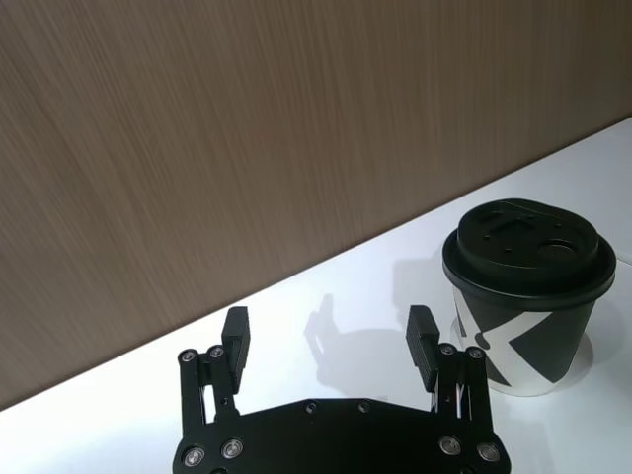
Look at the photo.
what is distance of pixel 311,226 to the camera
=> 16.7 inches, roughly.
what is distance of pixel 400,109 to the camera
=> 15.9 inches, roughly.
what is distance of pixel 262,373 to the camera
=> 13.2 inches, roughly.
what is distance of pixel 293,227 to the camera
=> 16.4 inches, roughly.
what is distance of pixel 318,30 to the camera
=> 13.1 inches, roughly.
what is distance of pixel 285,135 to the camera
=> 14.3 inches, roughly.
